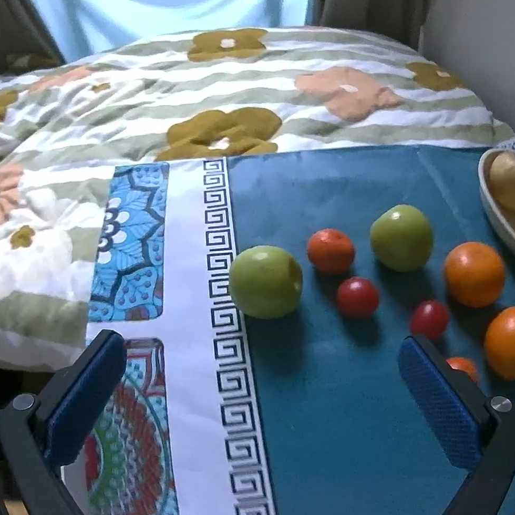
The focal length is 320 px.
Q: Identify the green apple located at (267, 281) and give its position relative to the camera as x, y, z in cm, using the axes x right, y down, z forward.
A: [0.1, 2.6, 20.6]
